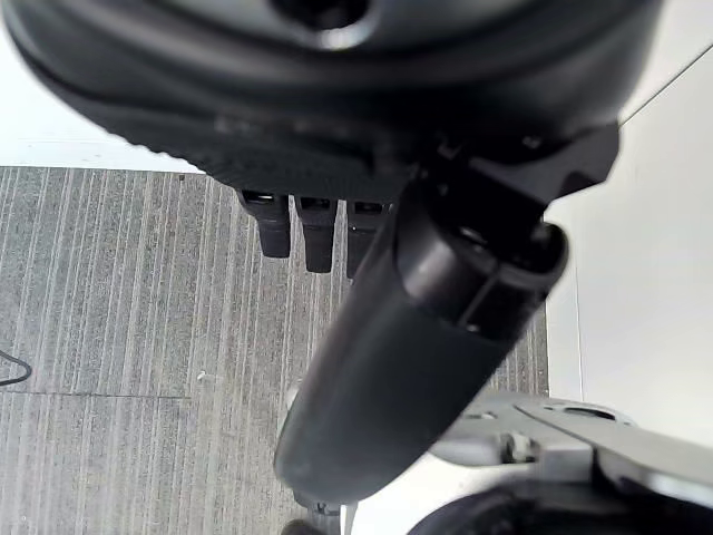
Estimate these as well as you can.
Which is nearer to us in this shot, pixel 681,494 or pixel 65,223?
Pixel 681,494.
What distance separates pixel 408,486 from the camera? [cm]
8 cm.
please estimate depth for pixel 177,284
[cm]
59 cm.
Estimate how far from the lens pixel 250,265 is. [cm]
60 cm.
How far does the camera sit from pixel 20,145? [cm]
57 cm.
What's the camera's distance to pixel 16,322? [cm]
58 cm.
